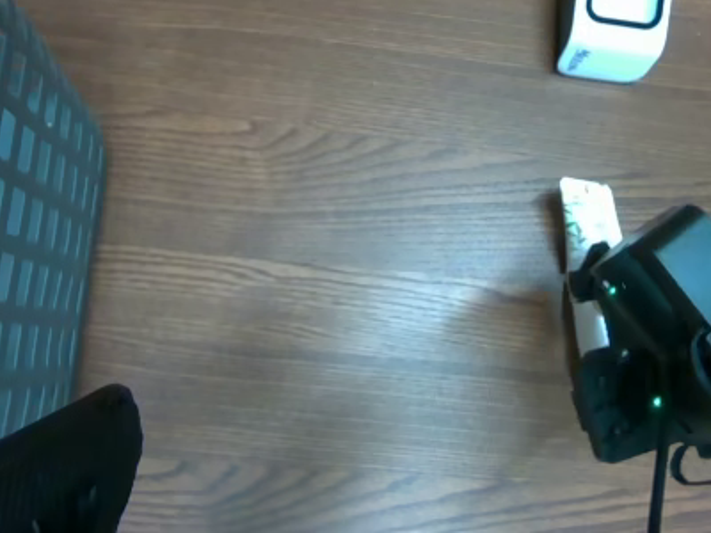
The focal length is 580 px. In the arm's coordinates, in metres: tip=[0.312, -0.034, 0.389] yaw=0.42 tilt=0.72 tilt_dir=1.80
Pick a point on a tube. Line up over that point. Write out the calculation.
Tube: at (591, 222)
Going straight down, the gripper lands at: (351, 373)
Error right in the picture ≈ 0.202 m
Error up in the picture ≈ 0.128 m
Picture right, in the arm's axes = (cos(yaw), sin(yaw)) = (cos(0.42), sin(0.42)) = (0.913, 0.408)
Picture up, in the arm's axes = (-sin(yaw), cos(yaw)) = (-0.408, 0.913)
Move = error right × picture right + error up × picture up = 0.202 × (0.913, 0.408) + 0.128 × (-0.408, 0.913) = (0.132, 0.199) m
Goal = tip + move = (0.312, -0.034) + (0.132, 0.199) = (0.444, 0.165) m
Distance to move = √(0.132² + 0.199²) = 0.239 m
Already lined up (within 0.02 m)? 0.239 ≥ 0.02, so no
